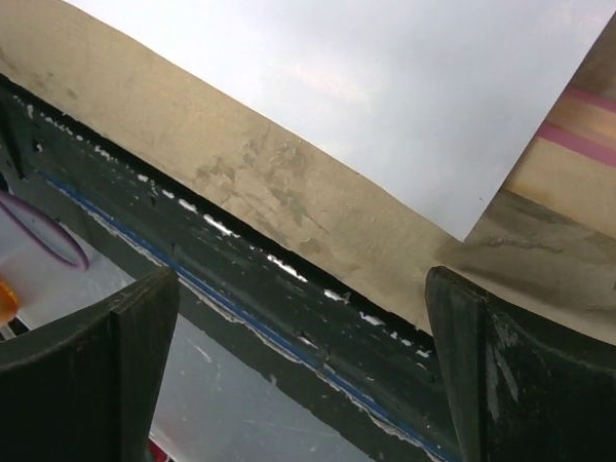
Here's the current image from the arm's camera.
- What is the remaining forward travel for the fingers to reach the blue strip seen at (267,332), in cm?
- The blue strip seen at (267,332): 3.3 centimeters.
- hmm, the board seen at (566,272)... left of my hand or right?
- Pretty sure it's right.
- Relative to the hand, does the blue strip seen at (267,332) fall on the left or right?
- Going by the photo, left.
